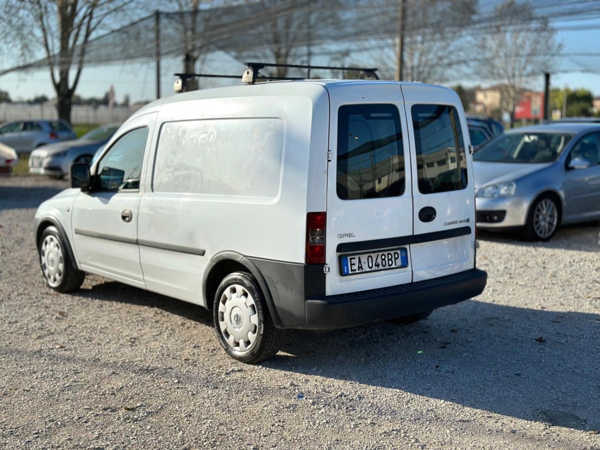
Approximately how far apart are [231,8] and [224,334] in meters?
17.4

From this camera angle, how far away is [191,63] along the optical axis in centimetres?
2270

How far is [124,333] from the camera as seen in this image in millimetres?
5812

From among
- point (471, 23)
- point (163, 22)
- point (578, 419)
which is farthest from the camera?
point (163, 22)

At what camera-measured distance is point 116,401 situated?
4352 mm

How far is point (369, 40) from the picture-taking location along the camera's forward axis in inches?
758

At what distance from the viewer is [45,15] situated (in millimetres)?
26656

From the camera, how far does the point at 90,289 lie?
7.38 m

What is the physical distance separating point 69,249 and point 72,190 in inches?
23.2

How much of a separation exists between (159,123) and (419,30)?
1363cm

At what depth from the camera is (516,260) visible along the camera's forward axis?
8711 millimetres

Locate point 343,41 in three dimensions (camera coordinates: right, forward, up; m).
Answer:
(1.19, 19.55, 5.05)

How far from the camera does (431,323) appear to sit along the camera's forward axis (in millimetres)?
6168

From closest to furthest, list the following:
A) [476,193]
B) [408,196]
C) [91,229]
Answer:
[408,196], [91,229], [476,193]

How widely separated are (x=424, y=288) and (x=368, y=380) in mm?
765

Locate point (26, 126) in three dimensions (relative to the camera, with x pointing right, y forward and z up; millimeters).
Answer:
(-9602, 24969, 3453)

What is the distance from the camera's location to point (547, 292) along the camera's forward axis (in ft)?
23.6

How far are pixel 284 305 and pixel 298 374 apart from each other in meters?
0.55

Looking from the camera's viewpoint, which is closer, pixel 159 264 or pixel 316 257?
pixel 316 257

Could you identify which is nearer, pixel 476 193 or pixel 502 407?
pixel 502 407

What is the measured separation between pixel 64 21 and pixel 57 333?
24.9 metres

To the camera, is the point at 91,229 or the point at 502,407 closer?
the point at 502,407

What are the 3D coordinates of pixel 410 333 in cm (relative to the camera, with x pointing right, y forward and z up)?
(92, 588, -89)
